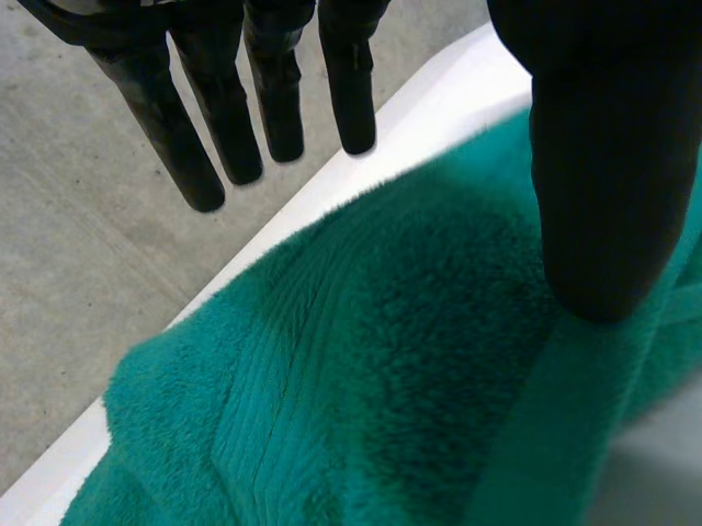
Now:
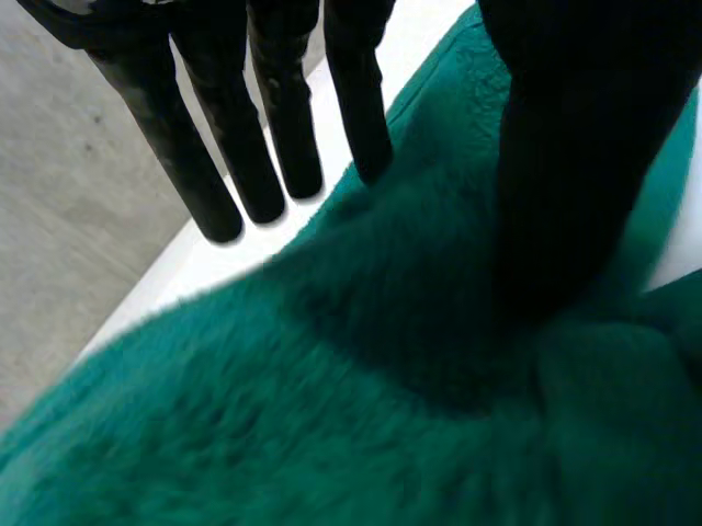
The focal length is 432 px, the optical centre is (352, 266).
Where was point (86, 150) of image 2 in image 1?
[155, 174]
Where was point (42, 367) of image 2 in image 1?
[86, 380]
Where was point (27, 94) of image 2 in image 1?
[110, 118]
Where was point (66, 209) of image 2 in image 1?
[129, 228]
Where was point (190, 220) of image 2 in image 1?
[243, 248]
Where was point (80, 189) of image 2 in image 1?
[145, 209]
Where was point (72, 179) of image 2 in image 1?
[139, 199]
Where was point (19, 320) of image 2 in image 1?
[72, 331]
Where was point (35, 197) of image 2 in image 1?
[103, 214]
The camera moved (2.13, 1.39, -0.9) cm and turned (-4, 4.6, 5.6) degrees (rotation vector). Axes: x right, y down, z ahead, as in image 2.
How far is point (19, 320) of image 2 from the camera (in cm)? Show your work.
Match in image 1: (72, 331)
Lens distortion: small
With the camera's turn undone = (72, 331) rotated by (4, -4.6, -5.6) degrees = (30, 333)
Parallax in y = 333 − 320 = 13 px
Pixels from centre = 333 − 266 = 67 px
Depth = (focal length × move down − pixels from centre × move ahead) ÷ parallax = (432 × 1.39 − 67 × (-0.9)) ÷ 13 = (600.48 − (-60.3)) ÷ 13 = 660.78 ÷ 13 = 50.8 cm
